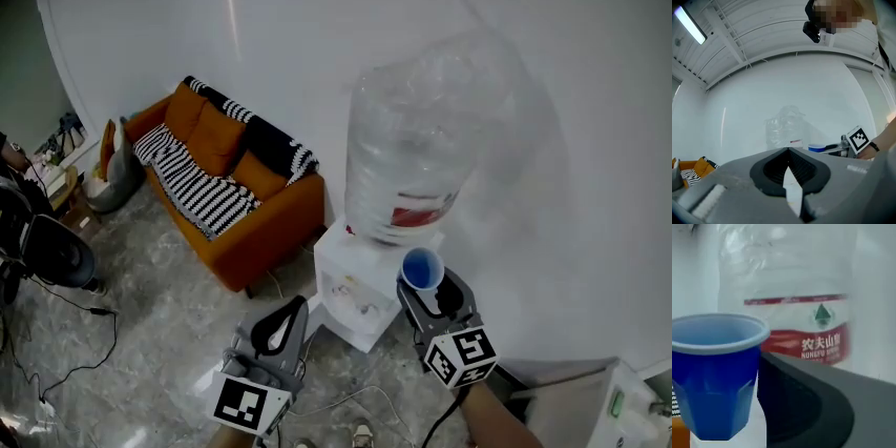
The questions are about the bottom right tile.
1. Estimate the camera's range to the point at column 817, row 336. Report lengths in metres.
0.236 m
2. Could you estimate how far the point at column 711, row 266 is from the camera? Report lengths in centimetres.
155.7 cm
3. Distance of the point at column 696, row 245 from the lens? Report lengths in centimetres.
229.9 cm
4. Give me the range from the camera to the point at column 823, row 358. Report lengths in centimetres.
24.4 cm
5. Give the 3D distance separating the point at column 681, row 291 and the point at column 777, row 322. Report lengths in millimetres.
2790 mm
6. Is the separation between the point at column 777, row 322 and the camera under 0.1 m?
no
